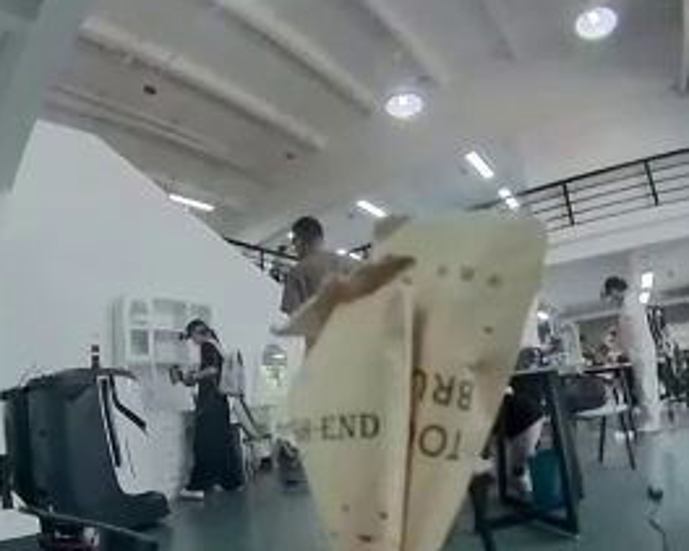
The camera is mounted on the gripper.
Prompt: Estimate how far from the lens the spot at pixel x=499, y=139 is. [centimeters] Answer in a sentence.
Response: In this image, the depth of the spot at pixel x=499, y=139 is roughly 669.1 centimeters.

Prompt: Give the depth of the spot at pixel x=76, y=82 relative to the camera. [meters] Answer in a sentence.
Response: The spot at pixel x=76, y=82 sits 6.174 meters from the camera.

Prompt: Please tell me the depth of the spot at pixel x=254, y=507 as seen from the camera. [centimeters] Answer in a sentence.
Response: From the lens, the spot at pixel x=254, y=507 is about 265.3 centimeters away.

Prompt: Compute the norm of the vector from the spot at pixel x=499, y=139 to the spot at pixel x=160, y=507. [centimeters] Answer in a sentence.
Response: The actual distance between the spot at pixel x=499, y=139 and the spot at pixel x=160, y=507 is close to 713.8 centimeters.

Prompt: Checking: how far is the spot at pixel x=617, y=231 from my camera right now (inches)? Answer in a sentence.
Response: The range from the camera to the spot at pixel x=617, y=231 is 196.7 inches.

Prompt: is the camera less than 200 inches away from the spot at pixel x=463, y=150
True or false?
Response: False.

